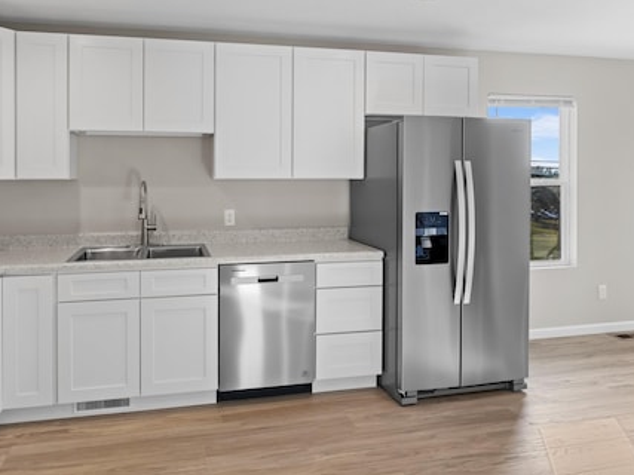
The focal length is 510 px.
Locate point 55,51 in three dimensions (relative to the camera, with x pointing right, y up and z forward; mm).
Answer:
(-1592, 1135, 2893)

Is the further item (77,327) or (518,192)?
(518,192)

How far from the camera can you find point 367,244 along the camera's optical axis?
142 inches

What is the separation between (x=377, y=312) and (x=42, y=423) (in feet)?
6.93

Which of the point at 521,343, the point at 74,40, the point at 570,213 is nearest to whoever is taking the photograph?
the point at 74,40

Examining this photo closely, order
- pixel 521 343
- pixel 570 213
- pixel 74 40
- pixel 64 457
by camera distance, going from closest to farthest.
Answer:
pixel 64 457, pixel 74 40, pixel 521 343, pixel 570 213

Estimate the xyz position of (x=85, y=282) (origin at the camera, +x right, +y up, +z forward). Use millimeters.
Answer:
(-1306, -256, 2765)

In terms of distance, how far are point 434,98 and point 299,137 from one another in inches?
42.4

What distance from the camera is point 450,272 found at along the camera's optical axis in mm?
3308

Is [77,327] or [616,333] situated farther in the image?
[616,333]

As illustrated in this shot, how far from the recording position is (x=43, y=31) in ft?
10.3

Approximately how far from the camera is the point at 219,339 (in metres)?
3.07

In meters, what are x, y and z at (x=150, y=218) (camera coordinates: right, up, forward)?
(-1.16, 0.13, 3.45)

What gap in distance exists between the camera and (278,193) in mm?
3782

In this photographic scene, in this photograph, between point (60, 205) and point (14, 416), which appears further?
point (60, 205)

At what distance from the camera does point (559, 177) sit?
15.4ft

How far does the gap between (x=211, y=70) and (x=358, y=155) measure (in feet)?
3.80

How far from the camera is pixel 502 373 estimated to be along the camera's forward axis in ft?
11.5

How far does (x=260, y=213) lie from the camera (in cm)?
375

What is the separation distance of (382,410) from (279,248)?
3.85ft

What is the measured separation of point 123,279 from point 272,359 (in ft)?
3.38

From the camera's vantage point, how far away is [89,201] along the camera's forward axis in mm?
3355

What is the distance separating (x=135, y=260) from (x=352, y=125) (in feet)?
5.64
